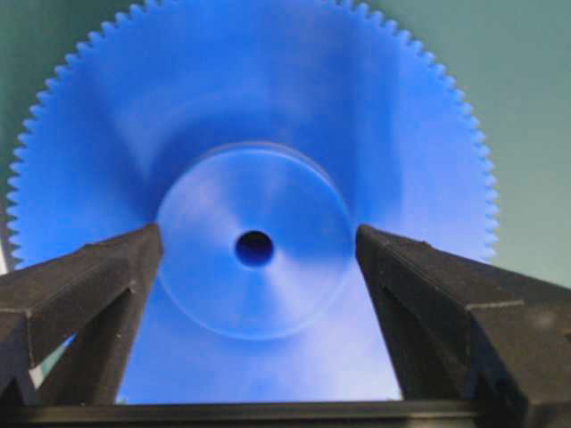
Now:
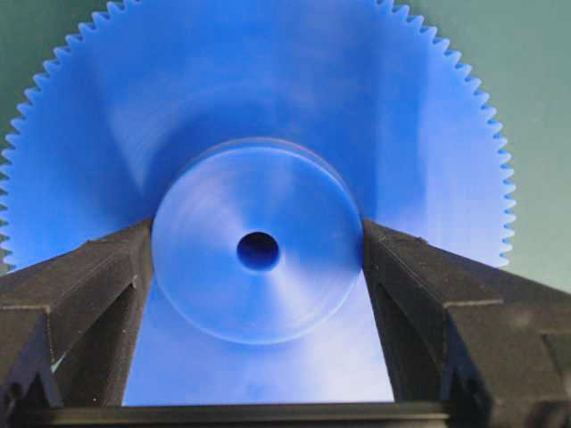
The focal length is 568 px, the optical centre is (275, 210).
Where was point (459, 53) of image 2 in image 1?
[430, 54]
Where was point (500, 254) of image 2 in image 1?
[487, 245]
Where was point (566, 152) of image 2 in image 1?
[543, 145]
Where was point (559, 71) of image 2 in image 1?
[529, 67]
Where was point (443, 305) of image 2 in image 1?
on the gripper
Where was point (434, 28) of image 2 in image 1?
[406, 31]
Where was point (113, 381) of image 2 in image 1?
on the gripper
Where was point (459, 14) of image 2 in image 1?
[430, 18]
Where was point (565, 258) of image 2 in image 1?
[550, 248]
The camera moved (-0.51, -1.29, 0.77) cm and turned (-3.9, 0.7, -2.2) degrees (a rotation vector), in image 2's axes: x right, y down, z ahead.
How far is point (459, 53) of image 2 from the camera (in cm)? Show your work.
In image 1: (430, 54)
Lens distortion: small
With the camera's turn undone = (430, 54) rotated by (3.9, -0.7, 2.2) degrees = (432, 18)
Shift in y = 18 − 53 = -35 px
Pixels from centre = 18 − 210 = -192 px
Depth = (focal length × move down − pixels from centre × move ahead) / shift = (568 × (-1.29) − (-192) × 0.77) / (-35) = (-732.72 − (-147.84)) / (-35) = -584.88 / (-35) = 16.7 cm
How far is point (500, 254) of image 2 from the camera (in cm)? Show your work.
In image 1: (487, 245)
Lens distortion: small
With the camera's turn undone = (487, 245) rotated by (3.9, -0.7, 2.2) degrees = (478, 214)
Shift in y = 214 − 254 = -40 px
Pixels from centre = 214 − 210 = 4 px
Depth = (focal length × move down − pixels from centre × move ahead) / shift = (568 × (-1.29) − 4 × 0.77) / (-40) = (-732.72 − 3.08) / (-40) = -735.8 / (-40) = 18.4 cm
